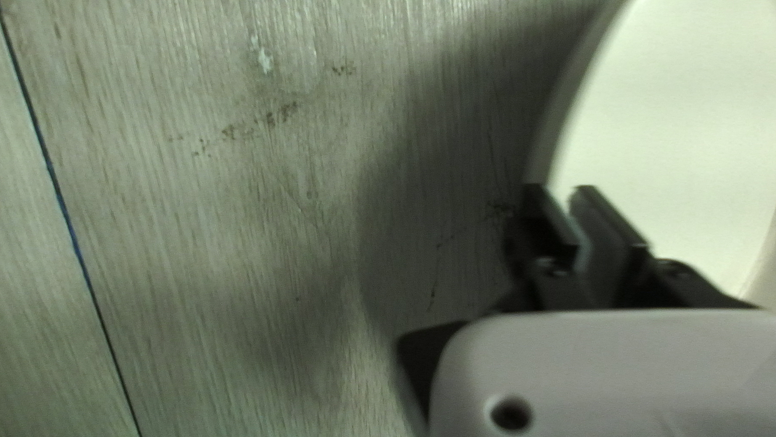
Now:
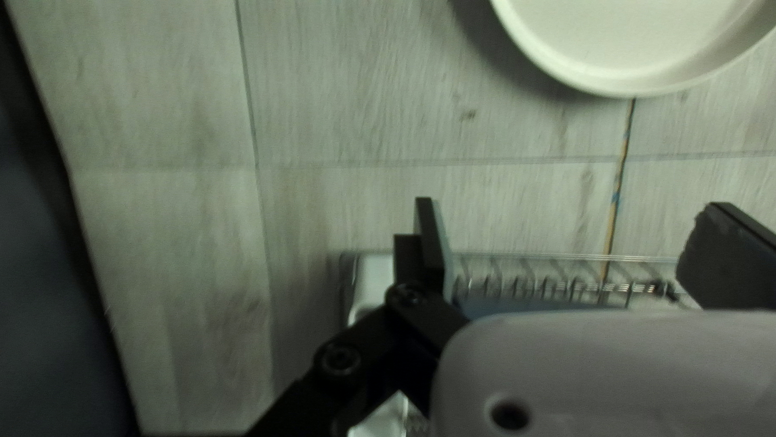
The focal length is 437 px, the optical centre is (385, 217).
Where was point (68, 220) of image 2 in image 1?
out of view
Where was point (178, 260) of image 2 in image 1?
out of view
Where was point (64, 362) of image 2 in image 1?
out of view
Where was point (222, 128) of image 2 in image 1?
out of view
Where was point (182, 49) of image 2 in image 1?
[67, 395]
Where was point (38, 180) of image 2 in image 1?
out of view
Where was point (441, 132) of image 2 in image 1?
hidden
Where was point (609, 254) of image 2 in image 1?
out of view
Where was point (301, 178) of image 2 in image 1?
out of view
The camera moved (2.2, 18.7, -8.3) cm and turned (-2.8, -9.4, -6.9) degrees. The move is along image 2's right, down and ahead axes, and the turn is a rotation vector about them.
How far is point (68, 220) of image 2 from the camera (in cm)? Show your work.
Match in image 1: out of view, so can't triangulate
Depth ~ 37.5 cm
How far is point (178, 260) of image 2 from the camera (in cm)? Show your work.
Match in image 1: out of view, so can't triangulate
Depth ~ 38.4 cm
